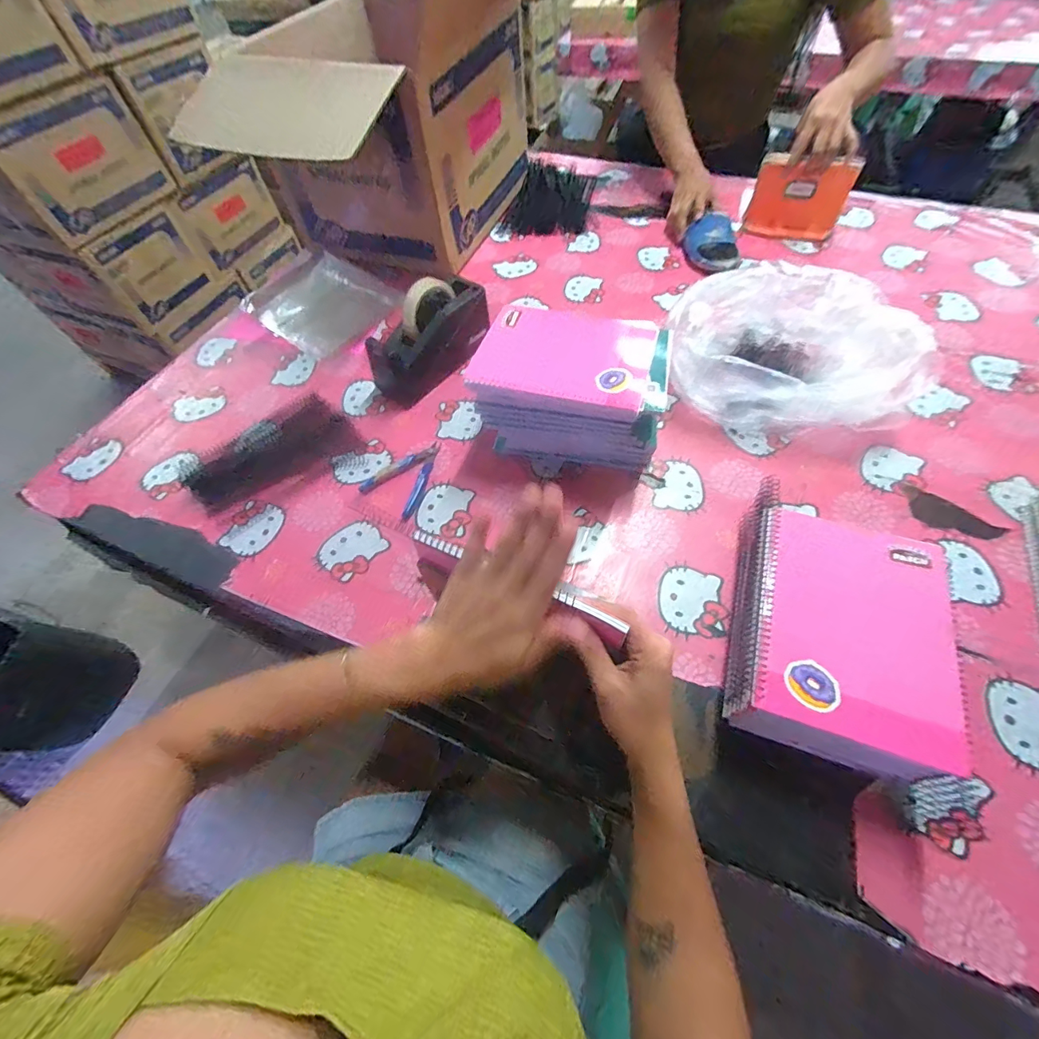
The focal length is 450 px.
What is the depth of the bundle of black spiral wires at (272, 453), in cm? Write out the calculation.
Endpoints: (188, 489), (345, 416)
Physical span ≈ 25.3 cm
Apparent span = √((345 − 188)² + (489 − 416)²) = 173 px
Distance from the camera = focal length × physical span / apparent span = 450 × 25.3 / 173 = 65.8 cm
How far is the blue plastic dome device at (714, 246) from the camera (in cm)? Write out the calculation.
Endpoints: (710, 211), (710, 274)
Physical span ≈ 11.3 cm
Apparent span = 274 − 211 = 63 px
Distance from the camera = focal length × physical span / apparent span = 450 × 11.3 / 63 = 80.7 cm
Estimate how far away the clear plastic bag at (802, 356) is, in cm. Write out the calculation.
Endpoints: (670, 346), (937, 346)
Physical span ≈ 36.2 cm
Apparent span = 937 − 670 = 267 px
Distance from the camera = focal length × physical span / apparent span = 450 × 36.2 / 267 = 61.0 cm
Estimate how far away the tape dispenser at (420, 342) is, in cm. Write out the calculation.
Endpoints: (478, 284), (385, 398)
Physical span ≈ 22.4 cm
Apparent span = √((478 − 385)² + (398 − 284)²) = 147 px
Distance from the camera = focal length × physical span / apparent span = 450 × 22.4 / 147 = 68.6 cm
